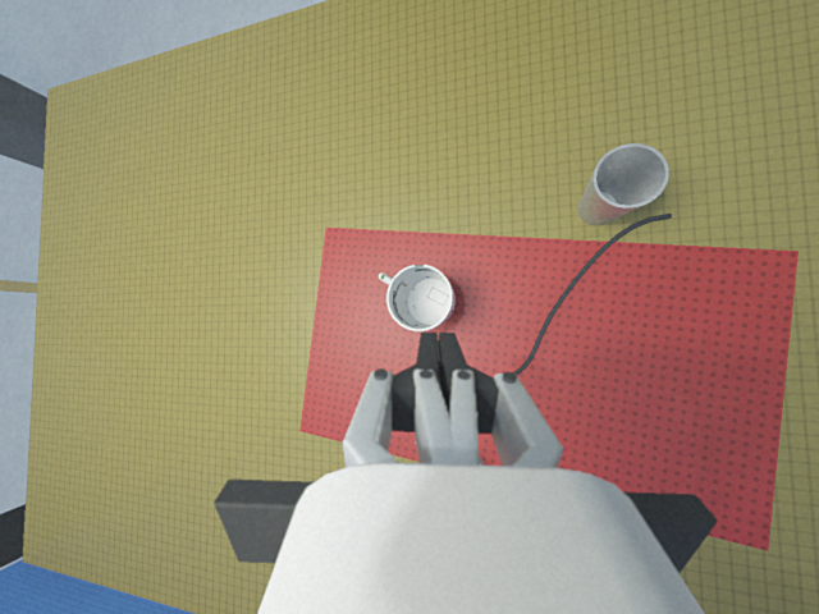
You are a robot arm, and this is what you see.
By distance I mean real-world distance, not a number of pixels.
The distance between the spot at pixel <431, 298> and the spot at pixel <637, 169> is 28.8 cm.
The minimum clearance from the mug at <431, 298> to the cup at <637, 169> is 18.5 cm.
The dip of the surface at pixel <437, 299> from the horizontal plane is 0°.
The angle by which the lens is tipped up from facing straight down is 15°.
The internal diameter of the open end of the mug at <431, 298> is 7.8 cm.
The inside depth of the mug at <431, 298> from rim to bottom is 8.1 cm.
